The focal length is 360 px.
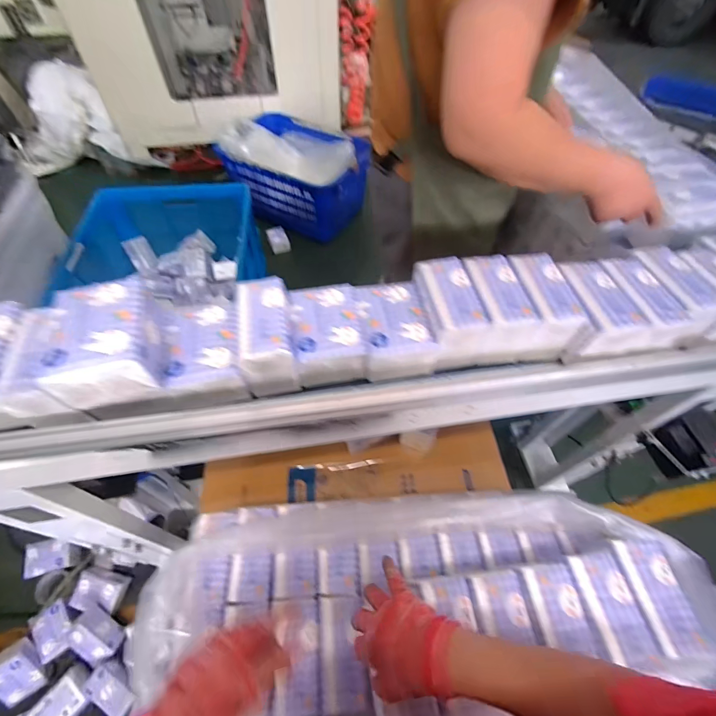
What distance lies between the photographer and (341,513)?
21.65 inches

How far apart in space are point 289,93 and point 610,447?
2212mm

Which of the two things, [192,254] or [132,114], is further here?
[132,114]

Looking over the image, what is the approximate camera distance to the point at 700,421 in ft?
2.187

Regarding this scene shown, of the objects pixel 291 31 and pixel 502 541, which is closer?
pixel 502 541

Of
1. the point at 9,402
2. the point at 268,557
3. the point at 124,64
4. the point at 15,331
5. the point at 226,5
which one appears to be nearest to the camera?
the point at 9,402

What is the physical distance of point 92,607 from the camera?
39.10 inches

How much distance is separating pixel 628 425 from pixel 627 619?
1.621 feet

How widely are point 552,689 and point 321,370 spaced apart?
354mm

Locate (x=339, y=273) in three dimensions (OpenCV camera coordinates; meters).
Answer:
(-0.113, -0.512, 2.176)

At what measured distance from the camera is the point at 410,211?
2.245ft

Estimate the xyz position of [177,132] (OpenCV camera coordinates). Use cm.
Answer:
(-99.3, -123.8, 197.5)

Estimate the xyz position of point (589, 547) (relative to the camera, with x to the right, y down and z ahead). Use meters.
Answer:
(0.343, 0.282, 0.535)

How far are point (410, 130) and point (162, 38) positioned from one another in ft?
7.510

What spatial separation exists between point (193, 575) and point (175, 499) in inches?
27.15

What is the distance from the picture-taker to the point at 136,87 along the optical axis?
1800 mm

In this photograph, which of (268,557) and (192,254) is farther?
(192,254)

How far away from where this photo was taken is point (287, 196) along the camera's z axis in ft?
5.863

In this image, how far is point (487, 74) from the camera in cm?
43.4

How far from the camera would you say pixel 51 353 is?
1.105ft

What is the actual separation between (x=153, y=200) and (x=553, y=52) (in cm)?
145.7

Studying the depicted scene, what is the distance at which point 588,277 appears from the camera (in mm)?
478

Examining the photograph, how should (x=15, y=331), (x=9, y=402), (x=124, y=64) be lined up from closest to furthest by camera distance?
(x=9, y=402) → (x=15, y=331) → (x=124, y=64)
